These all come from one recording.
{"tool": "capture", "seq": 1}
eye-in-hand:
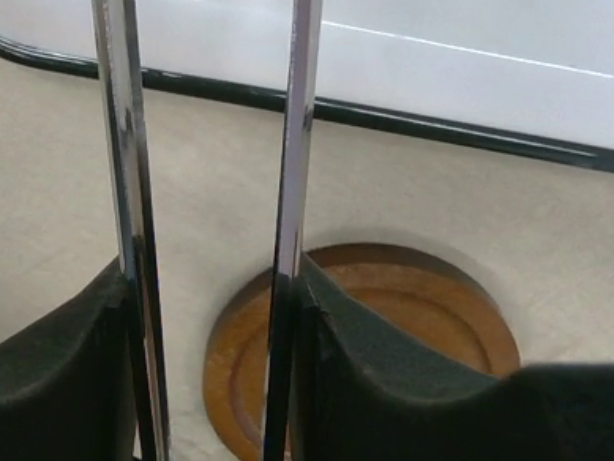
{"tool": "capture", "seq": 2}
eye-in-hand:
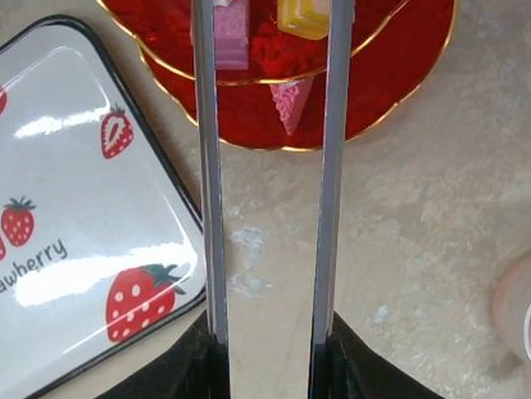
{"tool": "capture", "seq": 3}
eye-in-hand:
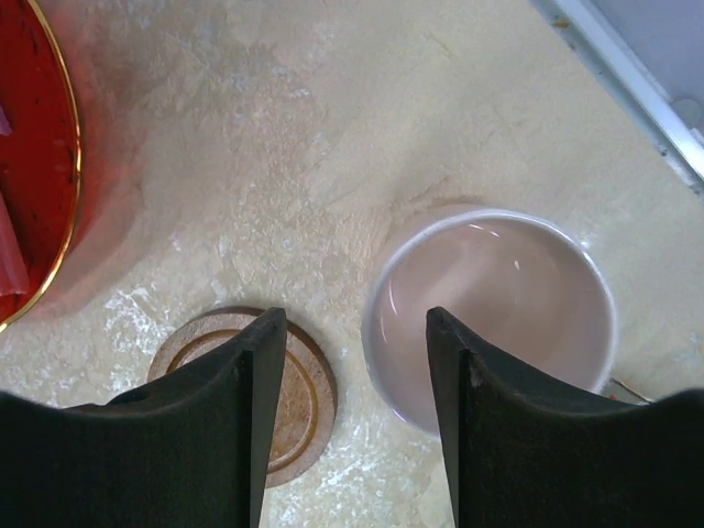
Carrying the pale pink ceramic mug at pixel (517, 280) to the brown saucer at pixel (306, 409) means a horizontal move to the left in the frame.
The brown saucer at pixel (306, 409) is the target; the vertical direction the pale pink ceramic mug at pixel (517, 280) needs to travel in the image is down.
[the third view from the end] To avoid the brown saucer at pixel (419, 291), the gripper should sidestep left.
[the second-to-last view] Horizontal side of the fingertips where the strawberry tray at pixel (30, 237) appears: left
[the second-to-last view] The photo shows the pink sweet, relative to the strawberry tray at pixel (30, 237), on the right.
